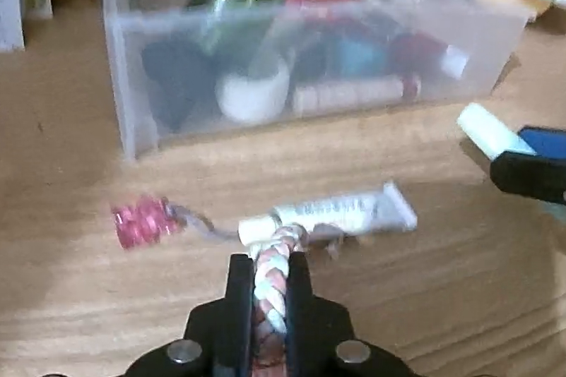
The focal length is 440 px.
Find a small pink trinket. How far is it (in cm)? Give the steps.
Pixel: (143, 222)
Edge pixels: (116, 231), (169, 212)
Span in the image = sqrt((169 - 116)^2 + (231 - 212)^2) = 56 px
Real span ≈ 2.5 cm
Depth = focal length * real span / span in the image = 440 * 2.5 / 56 = 19.6 cm
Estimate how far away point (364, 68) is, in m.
0.225
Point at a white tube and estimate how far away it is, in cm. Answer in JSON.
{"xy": [362, 212], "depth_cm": 18.5}
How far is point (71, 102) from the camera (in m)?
0.235
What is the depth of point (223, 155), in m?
0.219
